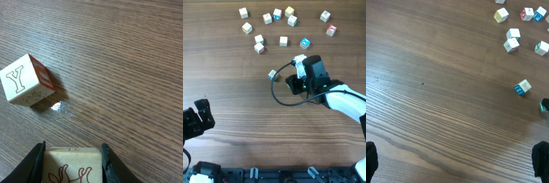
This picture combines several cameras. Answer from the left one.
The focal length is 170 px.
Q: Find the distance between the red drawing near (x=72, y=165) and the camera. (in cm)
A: 7.8 centimeters
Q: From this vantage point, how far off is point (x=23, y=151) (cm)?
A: 14.1 centimeters
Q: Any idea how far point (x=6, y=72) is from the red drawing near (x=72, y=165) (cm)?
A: 9.2 centimeters
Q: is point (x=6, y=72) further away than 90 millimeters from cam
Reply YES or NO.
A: YES
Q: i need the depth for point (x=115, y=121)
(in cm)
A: 13.2 centimeters
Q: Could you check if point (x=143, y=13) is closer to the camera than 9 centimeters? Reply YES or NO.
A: NO
